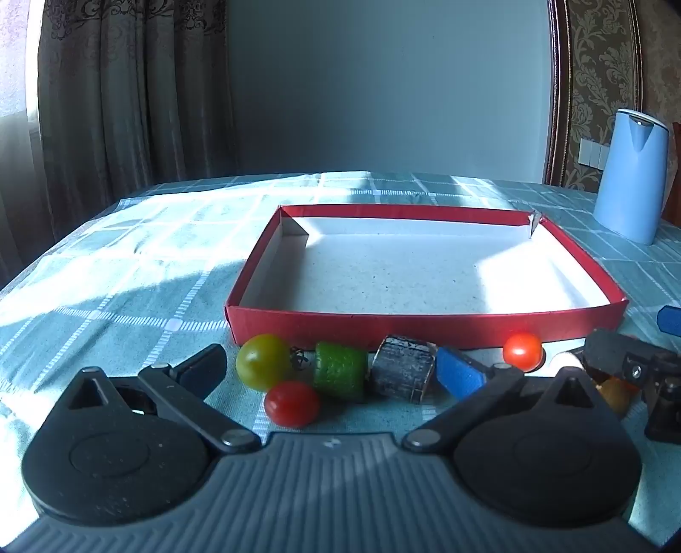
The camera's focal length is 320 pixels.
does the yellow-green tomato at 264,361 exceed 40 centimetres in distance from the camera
no

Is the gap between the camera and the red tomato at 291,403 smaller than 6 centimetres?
no

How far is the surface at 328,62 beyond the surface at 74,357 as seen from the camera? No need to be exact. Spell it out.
eighty-two centimetres

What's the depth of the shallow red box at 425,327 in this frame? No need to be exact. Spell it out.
eighteen centimetres

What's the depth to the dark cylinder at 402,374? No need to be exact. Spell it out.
fifteen centimetres

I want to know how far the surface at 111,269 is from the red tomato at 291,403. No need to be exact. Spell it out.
twenty-eight centimetres

